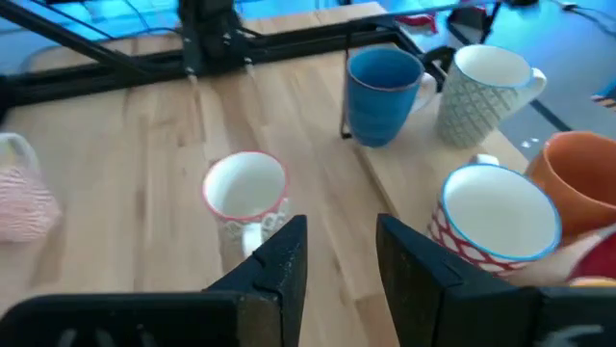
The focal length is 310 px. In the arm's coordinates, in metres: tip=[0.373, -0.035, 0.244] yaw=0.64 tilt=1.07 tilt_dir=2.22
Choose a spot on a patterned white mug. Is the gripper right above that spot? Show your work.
Patterned white mug: at (493, 83)
Spot straight below the gripper: below the picture
Error right in the picture: about 0.200 m
Error up in the picture: about 0.269 m
Picture right, in the arm's axes = (cos(yaw), sin(yaw)) = (cos(0.64), sin(0.64)) = (0.802, 0.597)
Picture up, in the arm's axes = (-sin(yaw), cos(yaw)) = (-0.597, 0.802)
Move = error right * picture right + error up * picture up = 0.200 * (0.802, 0.597) + 0.269 * (-0.597, 0.802) = (0.000, 0.335) m
Target = tip + move = (0.373, -0.035) + (0.000, 0.335) = (0.373, 0.300) m
Distance to move = sqrt(0.000^2 + 0.335^2) = 0.335 m
Lined up (within 0.02 m)? 0.335 >= 0.02, so no
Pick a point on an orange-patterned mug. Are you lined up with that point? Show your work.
Orange-patterned mug: at (572, 169)
Spot straight below the gripper: below the picture
Error right in the picture: about 0.249 m
Error up in the picture: about 0.154 m
Picture right, in the arm's axes = (cos(yaw), sin(yaw)) = (cos(0.64), sin(0.64)) = (0.802, 0.597)
Picture up, in the arm's axes = (-sin(yaw), cos(yaw)) = (-0.597, 0.802)
Move = error right * picture right + error up * picture up = 0.249 * (0.802, 0.597) + 0.154 * (-0.597, 0.802) = (0.108, 0.272) m
Target = tip + move = (0.373, -0.035) + (0.108, 0.272) = (0.481, 0.237) m
Distance to move = sqrt(0.108^2 + 0.272^2) = 0.293 m
Lined up (within 0.02 m)? 0.293 >= 0.02, so no
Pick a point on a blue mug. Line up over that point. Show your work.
Blue mug: at (383, 68)
Spot straight below the gripper: below the picture
Error right in the picture: about 0.072 m
Error up in the picture: about 0.293 m
Picture right, in the arm's axes = (cos(yaw), sin(yaw)) = (cos(0.64), sin(0.64)) = (0.802, 0.597)
Picture up, in the arm's axes = (-sin(yaw), cos(yaw)) = (-0.597, 0.802)
Move = error right * picture right + error up * picture up = 0.072 * (0.802, 0.597) + 0.293 * (-0.597, 0.802) = (-0.117, 0.278) m
Target = tip + move = (0.373, -0.035) + (-0.117, 0.278) = (0.256, 0.243) m
Distance to move = sqrt((-0.117)^2 + 0.278^2) = 0.302 m
Lined up before moving (within 0.02 m)? 0.302 >= 0.02, so no
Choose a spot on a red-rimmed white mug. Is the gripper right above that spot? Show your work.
Red-rimmed white mug: at (246, 178)
Spot straight below the gripper: below the picture
Error right in the picture: about -0.087 m
Error up in the picture: about 0.162 m
Picture right, in the arm's axes = (cos(yaw), sin(yaw)) = (cos(0.64), sin(0.64)) = (0.802, 0.597)
Picture up, in the arm's axes = (-sin(yaw), cos(yaw)) = (-0.597, 0.802)
Move = error right * picture right + error up * picture up = -0.087 * (0.802, 0.597) + 0.162 * (-0.597, 0.802) = (-0.166, 0.078) m
Target = tip + move = (0.373, -0.035) + (-0.166, 0.078) = (0.207, 0.043) m
Distance to move = sqrt((-0.166)^2 + 0.078^2) = 0.183 m
Lined up (within 0.02 m)? 0.183 >= 0.02, so no
